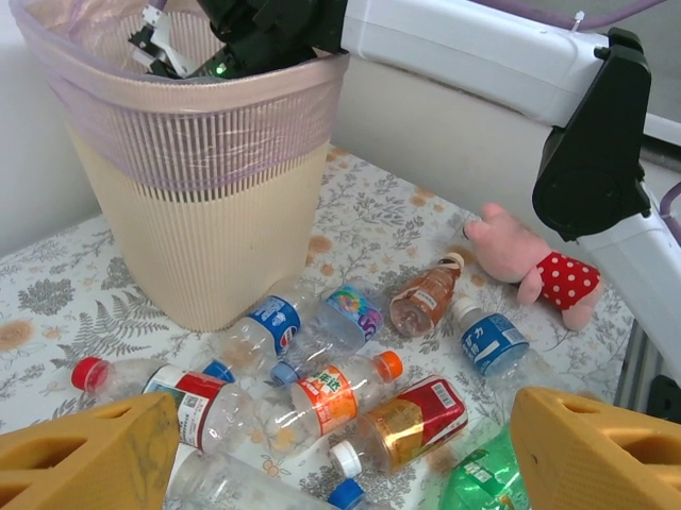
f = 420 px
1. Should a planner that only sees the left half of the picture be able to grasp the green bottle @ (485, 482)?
no
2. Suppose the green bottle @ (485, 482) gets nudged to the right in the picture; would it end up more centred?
no
